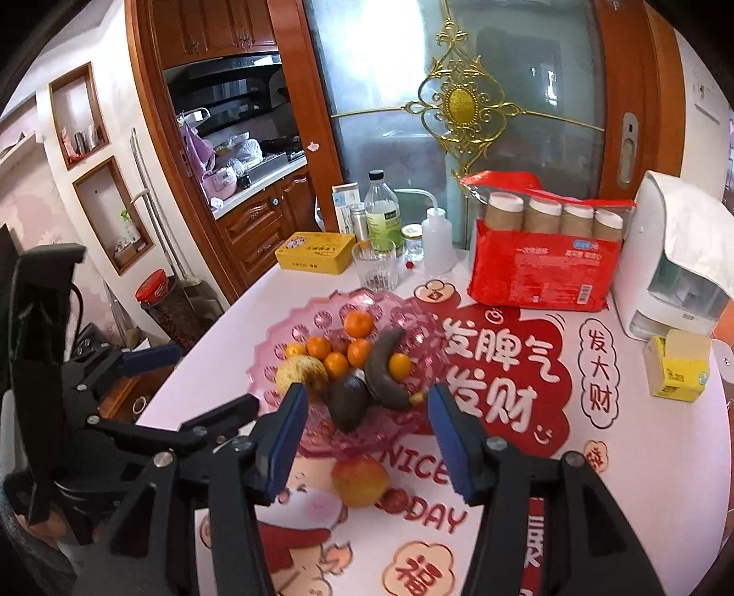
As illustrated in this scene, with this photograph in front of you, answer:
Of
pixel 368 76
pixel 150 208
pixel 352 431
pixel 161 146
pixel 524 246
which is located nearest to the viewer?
pixel 352 431

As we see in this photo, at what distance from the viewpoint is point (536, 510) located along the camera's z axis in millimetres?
231

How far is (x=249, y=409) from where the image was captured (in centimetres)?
14.7

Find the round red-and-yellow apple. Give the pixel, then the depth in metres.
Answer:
(360, 479), 0.258 metres

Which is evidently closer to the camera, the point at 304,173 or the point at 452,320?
the point at 452,320

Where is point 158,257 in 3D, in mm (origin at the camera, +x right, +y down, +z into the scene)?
(-1194, -331, 1242)

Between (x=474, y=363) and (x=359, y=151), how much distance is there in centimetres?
54.1

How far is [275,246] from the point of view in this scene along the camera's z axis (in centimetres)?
162.3

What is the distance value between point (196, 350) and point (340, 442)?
0.415m

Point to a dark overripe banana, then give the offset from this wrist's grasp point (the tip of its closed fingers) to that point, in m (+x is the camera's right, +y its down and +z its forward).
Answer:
[383,369], offset (0.019, 0.034, 0.233)

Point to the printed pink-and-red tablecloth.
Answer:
[610,463]

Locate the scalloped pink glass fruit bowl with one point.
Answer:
(294, 330)

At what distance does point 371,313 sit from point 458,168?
37.7cm

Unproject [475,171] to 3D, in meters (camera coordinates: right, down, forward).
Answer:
(0.229, -0.307, 0.509)

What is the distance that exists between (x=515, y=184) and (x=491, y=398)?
0.325 metres

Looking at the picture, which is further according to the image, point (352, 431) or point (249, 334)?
point (249, 334)

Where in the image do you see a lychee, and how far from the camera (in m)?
(393, 500), 0.265 m

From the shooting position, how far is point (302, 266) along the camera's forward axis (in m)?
0.649

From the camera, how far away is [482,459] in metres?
0.072

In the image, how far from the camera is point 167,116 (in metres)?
0.712

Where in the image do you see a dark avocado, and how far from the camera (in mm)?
(349,401), 335 mm

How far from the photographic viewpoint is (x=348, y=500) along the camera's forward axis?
261 mm

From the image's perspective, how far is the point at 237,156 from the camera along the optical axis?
1325 mm
